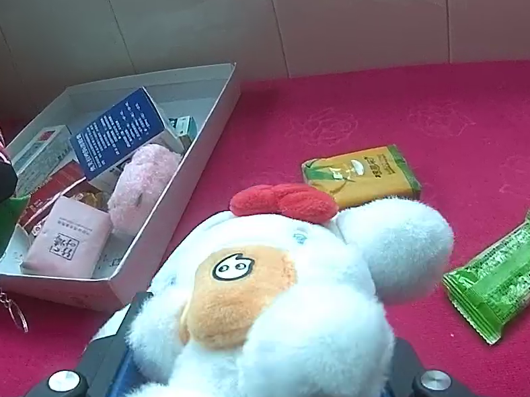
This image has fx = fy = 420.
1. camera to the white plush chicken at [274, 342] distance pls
roughly 6.7cm
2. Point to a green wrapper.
[504, 276]
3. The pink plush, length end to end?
roughly 7.6cm
